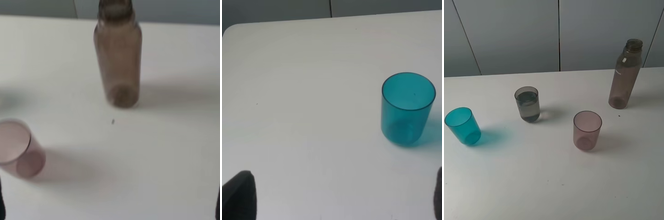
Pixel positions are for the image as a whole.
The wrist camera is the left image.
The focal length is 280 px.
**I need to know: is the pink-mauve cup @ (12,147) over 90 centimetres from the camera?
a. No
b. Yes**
a. No

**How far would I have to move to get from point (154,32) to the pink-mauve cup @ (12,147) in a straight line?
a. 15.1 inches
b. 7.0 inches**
a. 15.1 inches

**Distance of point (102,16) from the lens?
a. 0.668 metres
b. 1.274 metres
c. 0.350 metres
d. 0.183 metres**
c. 0.350 metres

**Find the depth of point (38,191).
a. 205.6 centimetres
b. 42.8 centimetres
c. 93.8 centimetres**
b. 42.8 centimetres

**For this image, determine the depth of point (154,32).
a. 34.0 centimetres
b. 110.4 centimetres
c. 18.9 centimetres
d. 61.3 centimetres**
d. 61.3 centimetres

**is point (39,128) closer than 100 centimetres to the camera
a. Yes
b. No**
a. Yes

